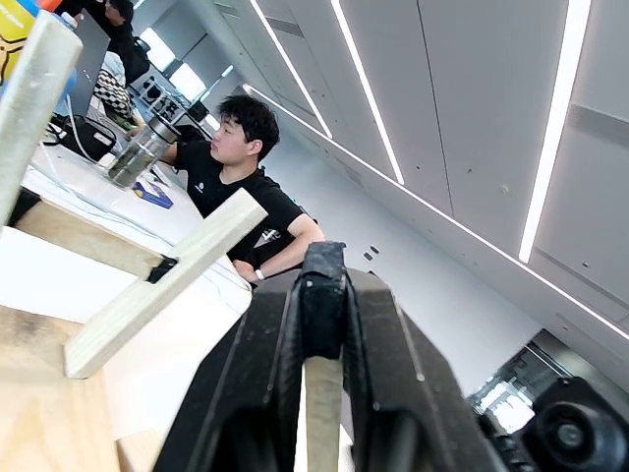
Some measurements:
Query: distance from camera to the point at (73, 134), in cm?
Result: 62.5 cm
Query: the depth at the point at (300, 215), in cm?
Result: 111.2 cm
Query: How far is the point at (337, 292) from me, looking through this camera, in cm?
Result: 8.1 cm
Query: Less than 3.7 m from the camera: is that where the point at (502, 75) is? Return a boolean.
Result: True
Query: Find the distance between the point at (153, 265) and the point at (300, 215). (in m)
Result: 0.877 m
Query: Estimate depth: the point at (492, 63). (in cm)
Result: 206.4 cm
